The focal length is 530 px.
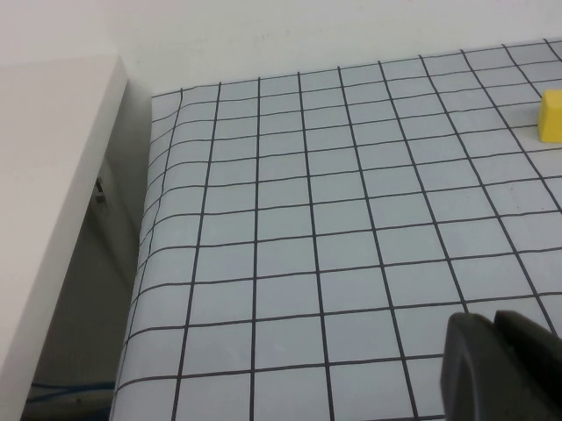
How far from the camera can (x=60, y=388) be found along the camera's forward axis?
916mm

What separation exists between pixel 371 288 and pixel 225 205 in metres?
0.18

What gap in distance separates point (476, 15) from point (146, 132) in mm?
496

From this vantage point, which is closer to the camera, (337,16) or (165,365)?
(165,365)

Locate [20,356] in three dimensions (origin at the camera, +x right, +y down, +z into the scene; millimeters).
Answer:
(-194, 104, 397)

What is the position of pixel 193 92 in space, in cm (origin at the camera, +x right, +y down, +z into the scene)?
(-12.4, -17.0, 74.0)

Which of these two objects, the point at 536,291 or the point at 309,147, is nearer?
the point at 536,291

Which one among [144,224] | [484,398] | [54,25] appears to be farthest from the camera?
[54,25]

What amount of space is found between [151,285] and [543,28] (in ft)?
1.98

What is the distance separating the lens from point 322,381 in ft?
1.24

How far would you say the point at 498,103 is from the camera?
621 mm

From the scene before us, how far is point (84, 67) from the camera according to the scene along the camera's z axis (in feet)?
2.45

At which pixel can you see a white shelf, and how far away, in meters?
(44, 175), 0.555 meters

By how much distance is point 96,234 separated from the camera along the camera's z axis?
31.01 inches

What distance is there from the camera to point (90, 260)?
2.676 feet

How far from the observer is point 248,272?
0.47m

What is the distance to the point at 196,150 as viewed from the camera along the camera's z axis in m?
0.63

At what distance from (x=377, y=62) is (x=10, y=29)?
1.642 ft
